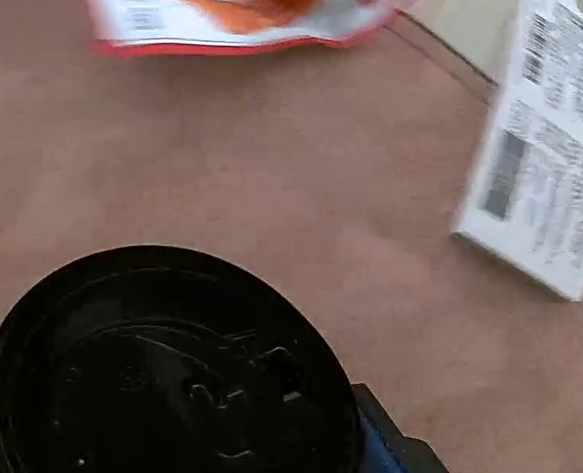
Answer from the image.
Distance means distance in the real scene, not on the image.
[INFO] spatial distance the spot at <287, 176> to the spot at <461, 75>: 11.2 cm
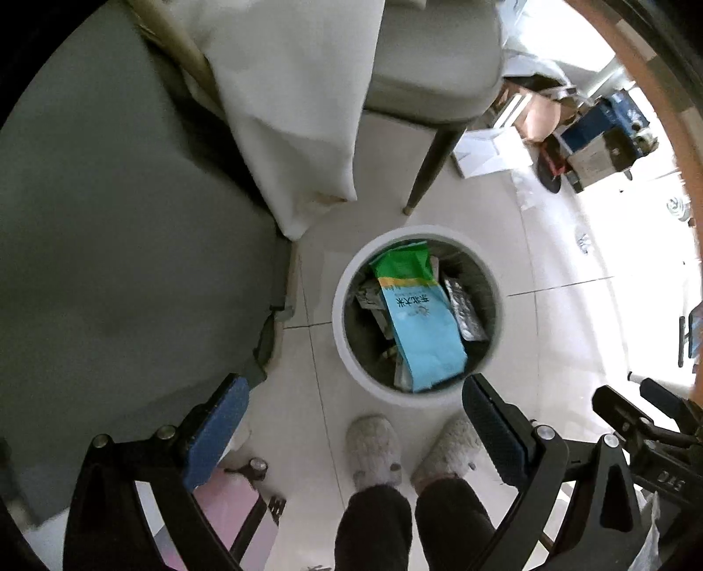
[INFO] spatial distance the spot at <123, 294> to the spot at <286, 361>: 45.7 cm
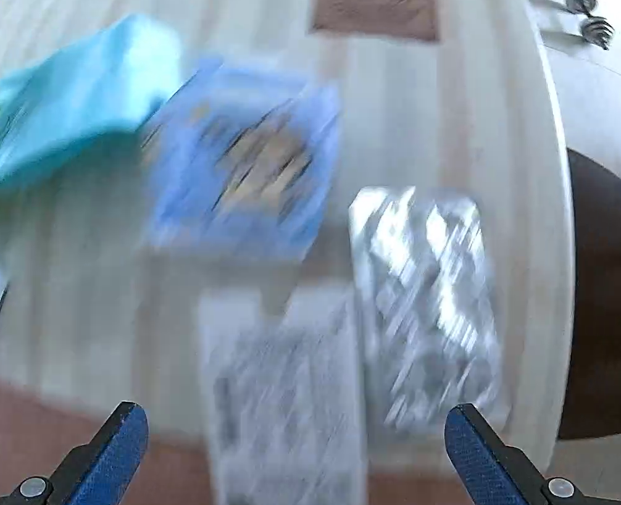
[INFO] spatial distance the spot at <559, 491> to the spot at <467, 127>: 21.1 cm
